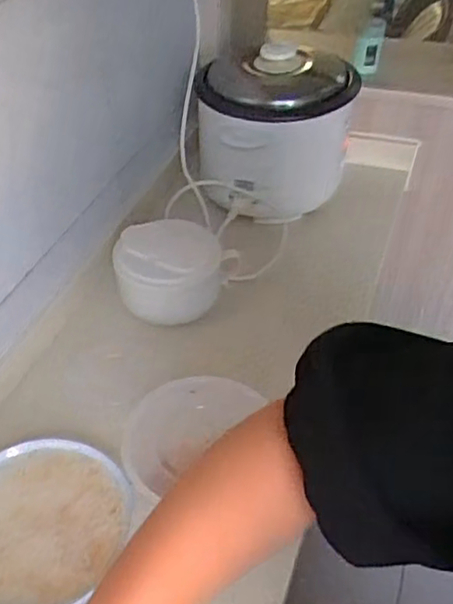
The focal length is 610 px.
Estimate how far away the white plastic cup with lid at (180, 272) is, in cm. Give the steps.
Endpoints: (111, 256), (236, 256)
True size ~ 17.4 cm
Size in the image = 236 - 111 = 125 px
Depth = focal length * true size / size in the image = 610 * 17.4 / 125 = 84.9 cm
